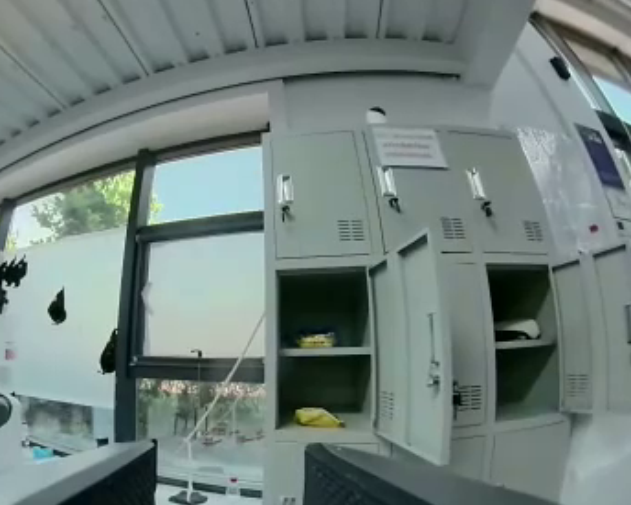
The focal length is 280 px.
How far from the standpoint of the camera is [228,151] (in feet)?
5.861

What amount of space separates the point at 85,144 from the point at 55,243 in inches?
30.57

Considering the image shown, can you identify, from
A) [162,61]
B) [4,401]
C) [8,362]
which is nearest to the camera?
[4,401]

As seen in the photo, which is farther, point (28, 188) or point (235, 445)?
point (28, 188)

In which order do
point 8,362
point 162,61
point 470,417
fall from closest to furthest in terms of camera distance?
point 470,417 < point 8,362 < point 162,61

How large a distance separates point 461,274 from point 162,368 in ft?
4.586

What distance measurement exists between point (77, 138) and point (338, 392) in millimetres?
2236

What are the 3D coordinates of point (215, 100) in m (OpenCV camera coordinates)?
(-0.537, -0.927, 1.531)

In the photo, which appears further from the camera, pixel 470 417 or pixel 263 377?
pixel 263 377

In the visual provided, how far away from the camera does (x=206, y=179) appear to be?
1.704m

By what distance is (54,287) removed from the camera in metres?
1.392

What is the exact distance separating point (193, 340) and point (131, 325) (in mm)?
383

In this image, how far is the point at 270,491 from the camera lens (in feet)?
1.721

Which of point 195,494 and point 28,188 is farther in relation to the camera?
point 28,188

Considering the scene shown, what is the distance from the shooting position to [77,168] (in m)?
1.649

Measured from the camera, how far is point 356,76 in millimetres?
1610

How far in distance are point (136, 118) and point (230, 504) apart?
7.492 feet

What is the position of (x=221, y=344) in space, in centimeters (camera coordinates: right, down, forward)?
(-48.4, 47.6, 133.4)

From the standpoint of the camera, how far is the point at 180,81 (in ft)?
4.789

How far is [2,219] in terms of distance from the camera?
1535 mm

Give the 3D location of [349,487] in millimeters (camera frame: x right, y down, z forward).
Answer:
(14, 68, 67)

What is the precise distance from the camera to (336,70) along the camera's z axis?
5.178ft

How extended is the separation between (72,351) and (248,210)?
1.472 metres
